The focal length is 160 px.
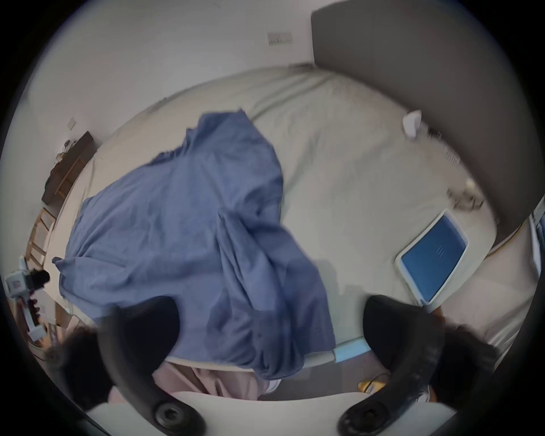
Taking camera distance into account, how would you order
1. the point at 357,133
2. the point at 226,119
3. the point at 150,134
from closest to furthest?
the point at 357,133
the point at 226,119
the point at 150,134

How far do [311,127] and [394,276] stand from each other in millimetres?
328

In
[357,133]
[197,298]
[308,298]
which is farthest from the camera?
[357,133]

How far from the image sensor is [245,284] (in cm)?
15.6

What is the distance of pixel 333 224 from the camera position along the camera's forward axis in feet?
0.652

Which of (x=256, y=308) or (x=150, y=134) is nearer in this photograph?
(x=256, y=308)

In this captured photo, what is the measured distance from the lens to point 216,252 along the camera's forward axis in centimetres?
18.0

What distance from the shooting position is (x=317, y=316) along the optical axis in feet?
0.446

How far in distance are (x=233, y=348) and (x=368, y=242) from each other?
7.64 inches

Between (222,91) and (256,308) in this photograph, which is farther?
(222,91)

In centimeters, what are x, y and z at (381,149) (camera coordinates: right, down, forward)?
(22.5, -14.2, 26.5)

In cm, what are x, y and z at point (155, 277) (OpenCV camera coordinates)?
(-15.9, 8.0, 17.1)

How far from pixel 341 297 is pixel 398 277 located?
0.079 m

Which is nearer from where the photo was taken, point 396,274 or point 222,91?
point 396,274

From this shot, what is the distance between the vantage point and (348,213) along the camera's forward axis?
0.671ft

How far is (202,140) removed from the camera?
322 mm

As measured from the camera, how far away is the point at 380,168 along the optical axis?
9.43 inches

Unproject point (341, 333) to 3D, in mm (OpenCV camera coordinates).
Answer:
(72, 119, 129)

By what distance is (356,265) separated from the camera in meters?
0.167

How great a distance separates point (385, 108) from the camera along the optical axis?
1.256ft

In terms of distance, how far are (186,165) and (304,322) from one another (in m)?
0.328

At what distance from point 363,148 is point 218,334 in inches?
14.88
